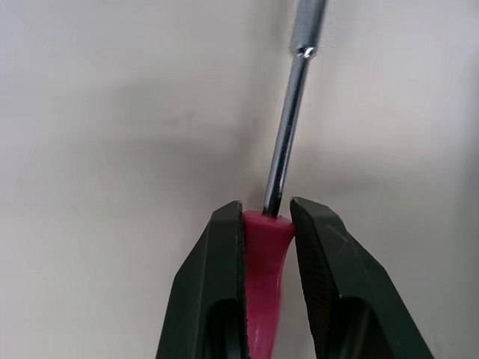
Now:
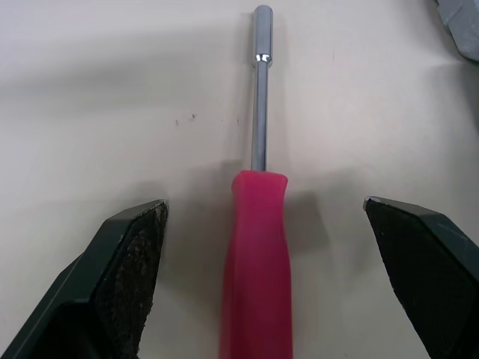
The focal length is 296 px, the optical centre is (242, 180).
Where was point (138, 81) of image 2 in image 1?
[134, 51]
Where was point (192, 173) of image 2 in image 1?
[193, 169]
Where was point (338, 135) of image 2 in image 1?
[353, 133]
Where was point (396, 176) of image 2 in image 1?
[401, 182]
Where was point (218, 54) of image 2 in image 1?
[230, 15]
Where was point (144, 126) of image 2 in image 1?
[142, 112]
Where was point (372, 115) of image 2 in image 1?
[396, 110]
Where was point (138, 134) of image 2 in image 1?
[136, 121]
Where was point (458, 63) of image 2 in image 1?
out of view
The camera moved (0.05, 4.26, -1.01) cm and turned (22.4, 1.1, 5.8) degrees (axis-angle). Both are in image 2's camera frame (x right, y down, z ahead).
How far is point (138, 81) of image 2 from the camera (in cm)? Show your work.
In image 1: (134, 51)
Lens distortion: small
With the camera's turn undone = (134, 51) rotated by (-22.4, -1.1, -5.8) degrees = (130, 184)
Disparity in y = 184 - 81 = 103 px
Pixels from centre = 184 - 180 = 4 px
Depth = (focal length * move down - pixels from centre * move ahead) / disparity = (296 * 4.26 - 4 * (-1.01)) / 103 = (1260.96 - (-4.04)) / 103 = 1265 / 103 = 12.3 cm
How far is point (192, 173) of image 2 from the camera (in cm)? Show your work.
In image 1: (193, 169)
Lens distortion: small
With the camera's turn undone = (193, 169) rotated by (-22.4, -1.1, -5.8) degrees = (189, 295)
Disparity in y = 295 - 173 = 122 px
Pixels from centre = 295 - 180 = 115 px
Depth = (focal length * move down - pixels from centre * move ahead) / disparity = (296 * 4.26 - 115 * (-1.01)) / 122 = (1260.96 - (-116.15)) / 122 = 1377.11 / 122 = 11.3 cm
